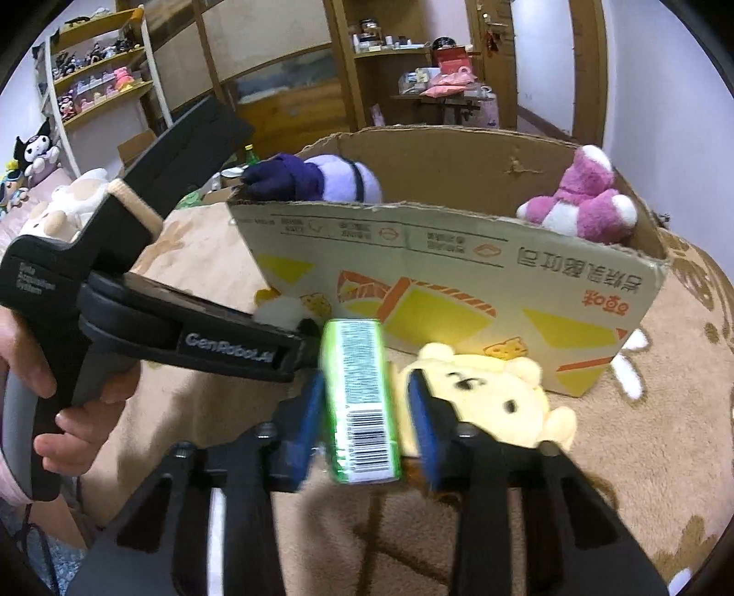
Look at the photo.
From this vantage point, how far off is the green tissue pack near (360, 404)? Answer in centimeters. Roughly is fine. 11cm.
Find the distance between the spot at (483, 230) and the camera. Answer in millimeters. 94mm.
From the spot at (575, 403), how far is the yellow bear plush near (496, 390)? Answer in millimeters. 74mm.
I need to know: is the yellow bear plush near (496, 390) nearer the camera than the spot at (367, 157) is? Yes.
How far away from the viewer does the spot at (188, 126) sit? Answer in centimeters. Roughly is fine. 7cm.
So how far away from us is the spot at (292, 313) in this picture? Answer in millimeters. 185mm.
